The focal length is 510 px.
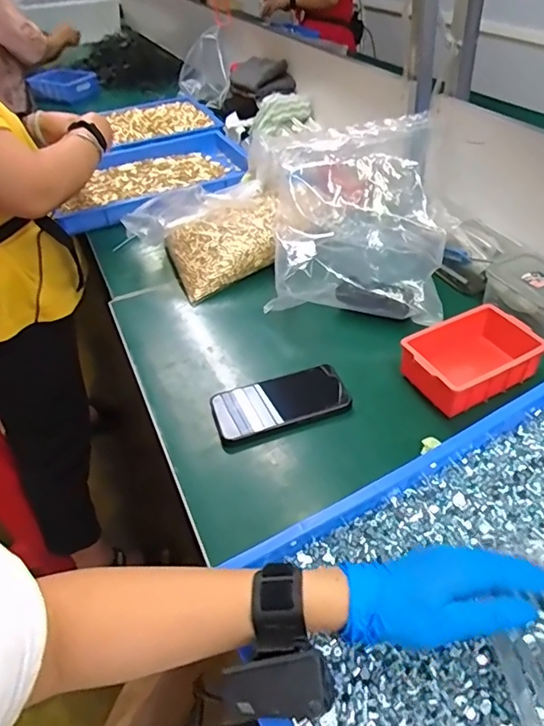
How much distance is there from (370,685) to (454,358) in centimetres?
38.6

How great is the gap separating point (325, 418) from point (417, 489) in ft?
0.474

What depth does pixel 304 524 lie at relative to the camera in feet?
1.540

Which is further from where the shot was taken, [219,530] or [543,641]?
[219,530]

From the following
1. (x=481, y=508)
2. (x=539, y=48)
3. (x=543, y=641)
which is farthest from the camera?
(x=539, y=48)

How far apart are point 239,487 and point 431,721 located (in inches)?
10.39

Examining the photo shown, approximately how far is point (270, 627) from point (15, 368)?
0.777 metres

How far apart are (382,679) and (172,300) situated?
1.903 feet

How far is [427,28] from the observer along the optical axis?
0.781 meters

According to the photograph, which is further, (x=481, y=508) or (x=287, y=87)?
(x=287, y=87)

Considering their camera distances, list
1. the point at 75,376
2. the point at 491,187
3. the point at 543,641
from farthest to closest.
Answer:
the point at 75,376 → the point at 491,187 → the point at 543,641

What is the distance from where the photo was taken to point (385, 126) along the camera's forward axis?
2.616ft

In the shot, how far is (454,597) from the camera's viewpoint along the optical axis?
34.8 centimetres

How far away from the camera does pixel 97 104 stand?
1679 mm

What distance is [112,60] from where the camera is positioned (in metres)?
1.650

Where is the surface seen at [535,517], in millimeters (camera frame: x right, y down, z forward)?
(249, 145, 484)

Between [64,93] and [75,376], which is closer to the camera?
[75,376]

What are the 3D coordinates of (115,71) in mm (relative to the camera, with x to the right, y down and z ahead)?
(-514, -957, 1645)

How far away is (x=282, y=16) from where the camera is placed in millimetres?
2242

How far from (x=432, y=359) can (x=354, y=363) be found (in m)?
0.165

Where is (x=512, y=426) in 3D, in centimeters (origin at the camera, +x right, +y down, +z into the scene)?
(26.1, 6.8, 55.1)

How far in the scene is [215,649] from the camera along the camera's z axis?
1.230ft

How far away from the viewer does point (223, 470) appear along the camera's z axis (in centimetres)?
57.5
